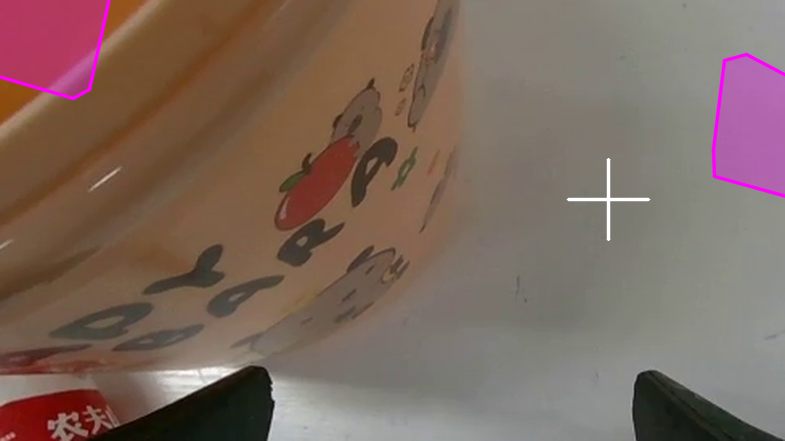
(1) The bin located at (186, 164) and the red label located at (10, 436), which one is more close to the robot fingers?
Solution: bin
